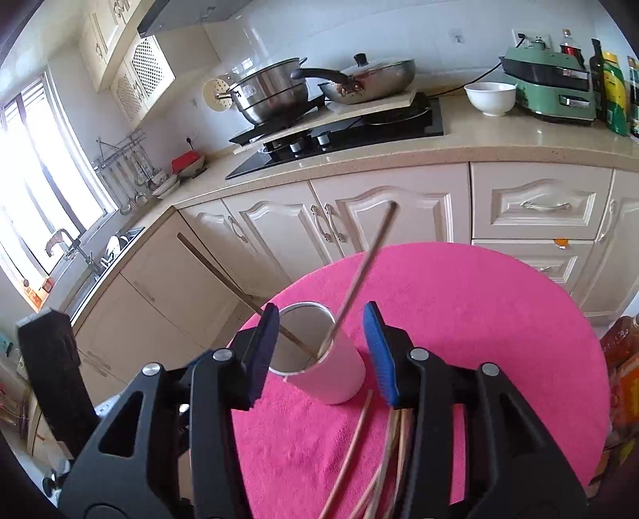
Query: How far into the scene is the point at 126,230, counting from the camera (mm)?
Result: 1217 mm
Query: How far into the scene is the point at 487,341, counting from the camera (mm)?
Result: 219 mm
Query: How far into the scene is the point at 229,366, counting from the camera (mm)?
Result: 74 mm
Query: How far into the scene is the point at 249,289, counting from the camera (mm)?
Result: 1383 mm
